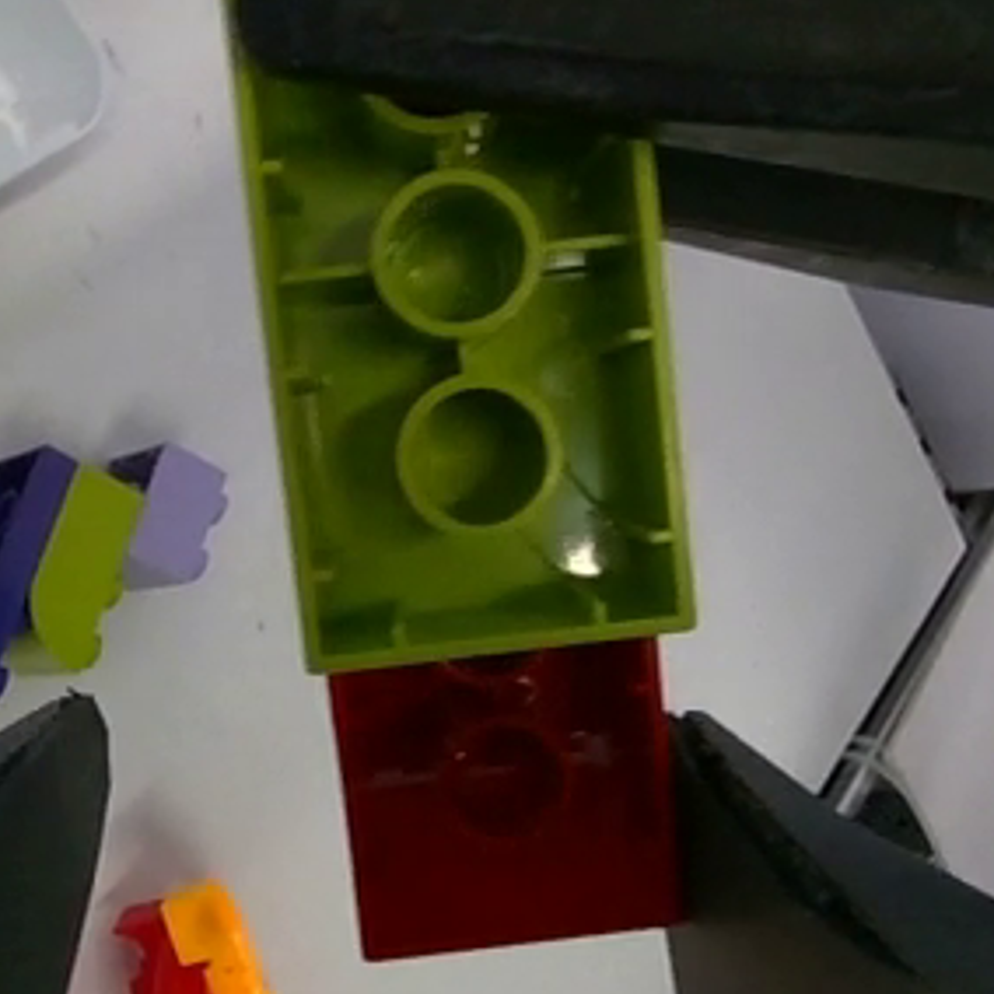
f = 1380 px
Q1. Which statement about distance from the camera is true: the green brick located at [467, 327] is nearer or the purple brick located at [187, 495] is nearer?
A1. the green brick is nearer

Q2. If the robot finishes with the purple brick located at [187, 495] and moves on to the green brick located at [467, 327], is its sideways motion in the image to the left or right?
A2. right

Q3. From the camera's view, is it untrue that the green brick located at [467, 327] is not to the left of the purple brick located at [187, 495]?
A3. no

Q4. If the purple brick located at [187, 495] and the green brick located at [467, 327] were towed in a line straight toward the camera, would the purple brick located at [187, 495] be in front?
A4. no

